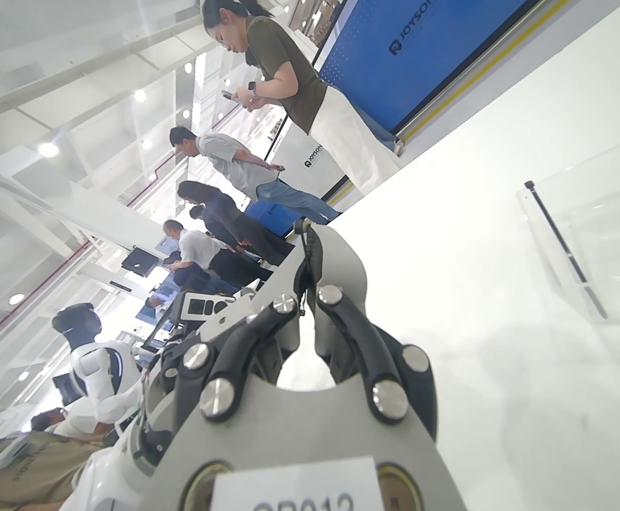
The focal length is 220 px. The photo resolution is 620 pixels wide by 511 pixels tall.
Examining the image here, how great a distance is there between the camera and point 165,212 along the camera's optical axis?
4676 mm

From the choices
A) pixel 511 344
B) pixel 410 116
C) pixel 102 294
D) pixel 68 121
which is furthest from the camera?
pixel 102 294

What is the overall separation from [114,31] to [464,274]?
449.6cm

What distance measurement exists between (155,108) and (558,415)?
209.67 inches

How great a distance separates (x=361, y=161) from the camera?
3.748 feet

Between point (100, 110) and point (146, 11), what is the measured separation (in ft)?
4.778

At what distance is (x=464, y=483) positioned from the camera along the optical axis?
0.496ft

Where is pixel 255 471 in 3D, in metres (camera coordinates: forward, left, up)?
(0.054, 0.012, -0.047)

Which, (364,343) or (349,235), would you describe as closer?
(364,343)

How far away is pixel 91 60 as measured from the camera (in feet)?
8.813

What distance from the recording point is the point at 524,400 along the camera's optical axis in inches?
5.63

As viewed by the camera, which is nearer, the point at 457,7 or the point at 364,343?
the point at 364,343

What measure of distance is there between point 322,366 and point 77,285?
541.9 centimetres

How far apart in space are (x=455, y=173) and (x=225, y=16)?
1.359 m

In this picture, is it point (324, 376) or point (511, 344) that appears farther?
point (324, 376)

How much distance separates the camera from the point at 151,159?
4.374 meters

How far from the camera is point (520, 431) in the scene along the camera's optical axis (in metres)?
0.138

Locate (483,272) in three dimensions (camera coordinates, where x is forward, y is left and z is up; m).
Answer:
(0.203, -0.167, -0.016)

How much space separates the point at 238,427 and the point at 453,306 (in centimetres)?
22.3

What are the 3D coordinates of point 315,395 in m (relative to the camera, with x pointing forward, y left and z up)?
(0.064, -0.002, -0.039)

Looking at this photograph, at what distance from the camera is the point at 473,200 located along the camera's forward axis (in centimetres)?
25.1

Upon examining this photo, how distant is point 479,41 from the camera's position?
4.565ft

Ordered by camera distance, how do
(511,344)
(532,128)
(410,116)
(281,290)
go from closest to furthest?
(281,290)
(511,344)
(532,128)
(410,116)
